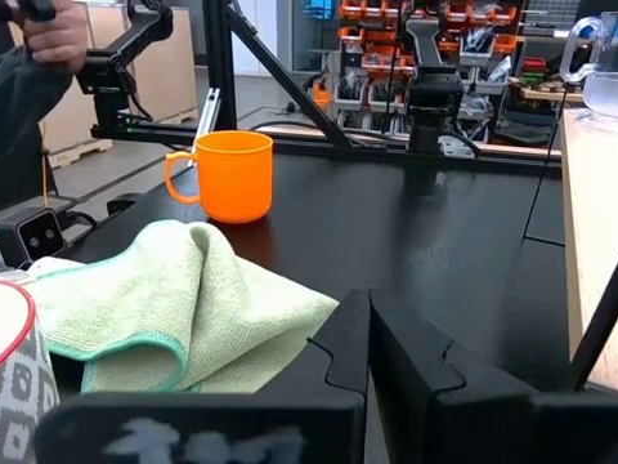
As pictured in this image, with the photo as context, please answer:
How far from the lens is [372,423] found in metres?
0.26

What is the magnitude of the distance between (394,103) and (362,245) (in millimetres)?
1907

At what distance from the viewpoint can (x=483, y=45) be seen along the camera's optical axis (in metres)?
1.95

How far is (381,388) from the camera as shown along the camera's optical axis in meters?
0.09

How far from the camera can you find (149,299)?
0.26 metres

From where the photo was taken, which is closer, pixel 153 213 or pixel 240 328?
pixel 240 328

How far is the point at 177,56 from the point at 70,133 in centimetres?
119.0

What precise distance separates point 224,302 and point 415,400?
21.9 centimetres

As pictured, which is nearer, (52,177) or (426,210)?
(426,210)

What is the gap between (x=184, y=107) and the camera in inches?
150.21

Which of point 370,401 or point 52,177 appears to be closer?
point 370,401

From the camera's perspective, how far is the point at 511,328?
337 mm

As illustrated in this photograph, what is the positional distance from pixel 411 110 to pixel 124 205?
46.6cm

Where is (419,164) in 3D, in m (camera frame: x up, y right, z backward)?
(0.116, 0.190, -0.713)

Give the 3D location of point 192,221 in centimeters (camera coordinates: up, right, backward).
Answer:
(1.3, -13.8, -50.2)

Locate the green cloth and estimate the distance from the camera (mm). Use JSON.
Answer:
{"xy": [169, 309], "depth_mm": 254}

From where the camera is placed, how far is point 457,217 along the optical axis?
52.5 cm

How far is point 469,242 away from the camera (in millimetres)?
466

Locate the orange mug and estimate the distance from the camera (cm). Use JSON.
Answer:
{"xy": [233, 174], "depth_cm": 45.3}
